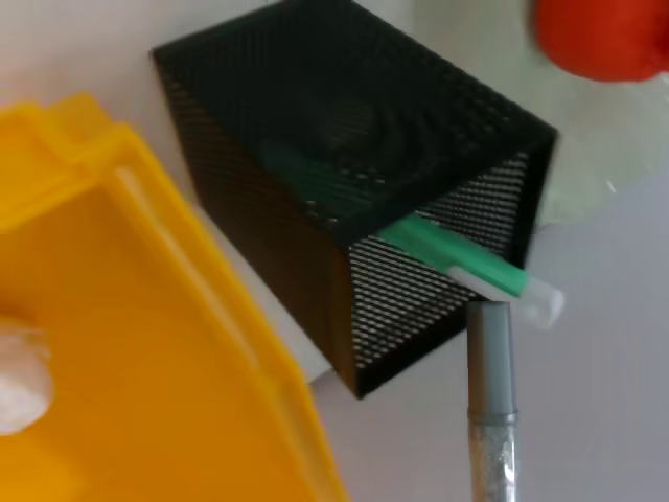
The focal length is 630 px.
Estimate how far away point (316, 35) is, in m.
0.21
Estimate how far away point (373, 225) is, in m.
0.15
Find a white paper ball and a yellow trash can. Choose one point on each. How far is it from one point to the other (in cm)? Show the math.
White paper ball: pixel (14, 382), depth ~ 20.8 cm
Yellow trash can: pixel (137, 366), depth ~ 28.8 cm
Offset across the image ~ 1.7 cm
Depth offset = 28.8 - 20.8 = 8.0 cm
Total distance = sqrt(offset across the image**2 + depth offset**2) = sqrt(1.7**2 + 8.0**2) = 8.2 cm
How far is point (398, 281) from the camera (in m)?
0.22
